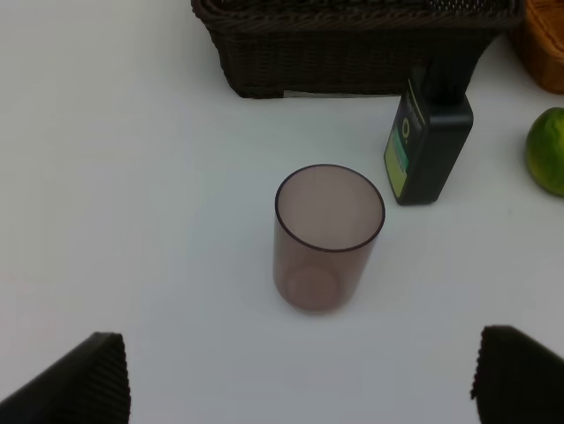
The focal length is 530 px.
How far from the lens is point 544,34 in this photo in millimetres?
588

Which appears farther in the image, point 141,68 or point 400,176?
point 141,68

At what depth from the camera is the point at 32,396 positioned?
0.091 meters

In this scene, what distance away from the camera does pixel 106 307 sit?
1.301ft

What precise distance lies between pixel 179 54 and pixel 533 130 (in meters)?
0.374

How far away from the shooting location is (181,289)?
1.344 ft

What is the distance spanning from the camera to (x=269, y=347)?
38.3 centimetres

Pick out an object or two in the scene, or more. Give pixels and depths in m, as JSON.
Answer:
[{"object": "cup", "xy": [328, 235], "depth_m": 0.401}]

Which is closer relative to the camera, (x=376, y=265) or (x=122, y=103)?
(x=376, y=265)

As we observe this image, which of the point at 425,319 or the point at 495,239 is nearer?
the point at 425,319

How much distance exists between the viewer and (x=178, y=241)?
43.8cm

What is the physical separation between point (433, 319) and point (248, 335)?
14.0 centimetres

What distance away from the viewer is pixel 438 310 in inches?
16.19

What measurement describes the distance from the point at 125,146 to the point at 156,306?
0.578 feet

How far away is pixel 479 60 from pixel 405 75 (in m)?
0.145

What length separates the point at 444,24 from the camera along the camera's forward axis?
1.507 feet

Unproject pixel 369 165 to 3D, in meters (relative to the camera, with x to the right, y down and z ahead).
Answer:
(0.082, -0.044, 0.507)

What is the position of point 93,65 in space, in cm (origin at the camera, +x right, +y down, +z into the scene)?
(-20.0, -15.5, 57.7)
